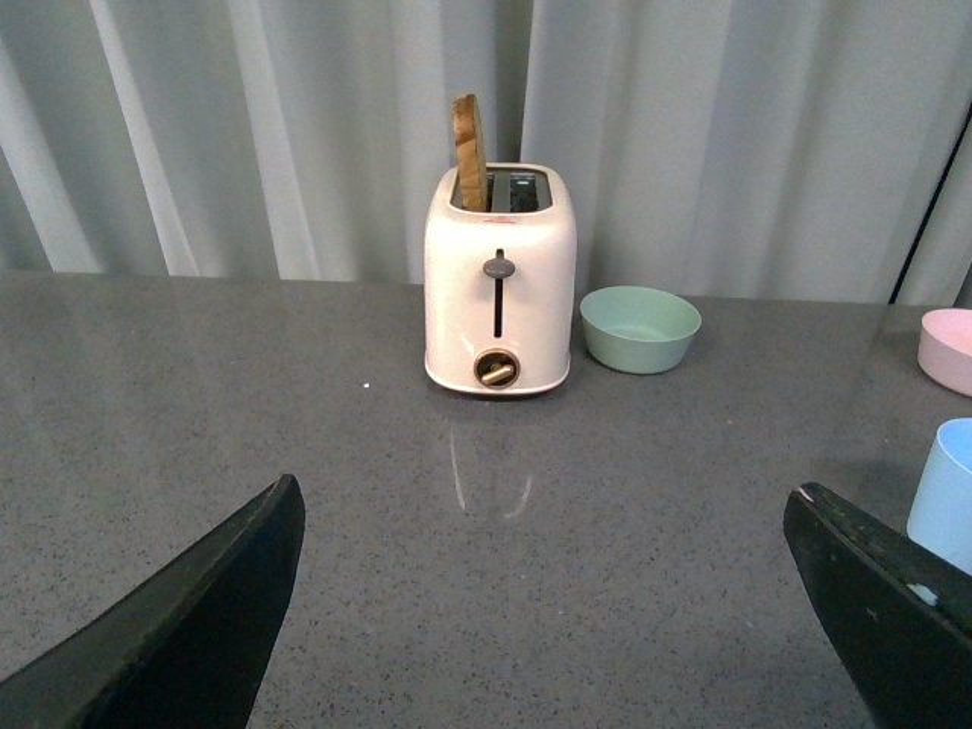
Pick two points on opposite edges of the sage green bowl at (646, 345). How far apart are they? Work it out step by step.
Real span ~ 11.6 cm
Edge pixels: (583, 329), (697, 329)
Apparent span = 697 - 583 = 114 px
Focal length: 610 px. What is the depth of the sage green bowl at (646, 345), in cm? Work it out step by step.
Distance from the camera = focal length * real span / apparent span = 610 * 11.6 / 114 = 62.1 cm
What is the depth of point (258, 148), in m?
0.689
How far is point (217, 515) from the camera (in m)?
0.431
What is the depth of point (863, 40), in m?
0.599
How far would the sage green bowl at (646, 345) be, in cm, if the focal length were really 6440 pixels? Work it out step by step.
Distance from the camera = focal length * real span / apparent span = 6440 * 11.6 / 114 = 655.3 cm
